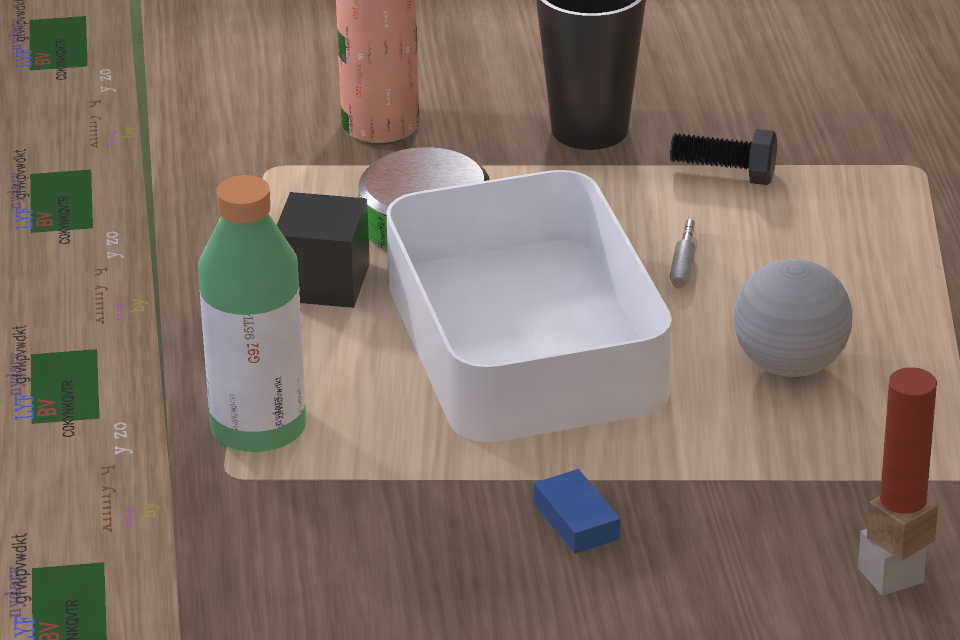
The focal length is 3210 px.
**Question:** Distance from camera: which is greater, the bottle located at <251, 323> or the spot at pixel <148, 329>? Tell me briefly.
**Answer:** The spot at pixel <148, 329> is further away.

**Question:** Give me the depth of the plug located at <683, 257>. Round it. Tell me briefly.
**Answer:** It's roughly 2.0 m from the lens.

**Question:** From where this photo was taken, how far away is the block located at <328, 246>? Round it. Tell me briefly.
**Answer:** The block located at <328, 246> sits about 2.0 m away.

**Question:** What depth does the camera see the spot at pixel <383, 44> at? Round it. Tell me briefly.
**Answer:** 2.1 m from the camera.

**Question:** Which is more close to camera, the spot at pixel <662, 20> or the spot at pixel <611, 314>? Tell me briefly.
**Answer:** Should be the spot at pixel <611, 314>.

